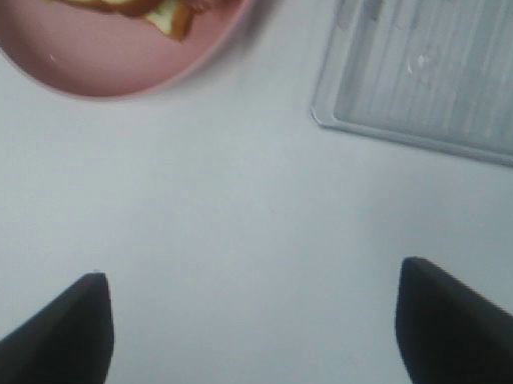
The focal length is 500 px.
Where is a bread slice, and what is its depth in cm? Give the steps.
Location: (171, 15)
Edges: (158, 5), (188, 30)
Size in the image = sqrt((188 - 158)**2 + (30 - 5)**2) = 39 px
Real size ~ 2.4 cm
Distance = focal length * real size / size in the image = 500 * 2.4 / 39 = 30.8 cm
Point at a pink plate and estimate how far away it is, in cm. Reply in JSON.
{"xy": [82, 52], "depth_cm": 34.1}
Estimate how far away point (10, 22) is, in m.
0.33
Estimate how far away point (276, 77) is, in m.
0.31
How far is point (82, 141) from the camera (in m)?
0.35
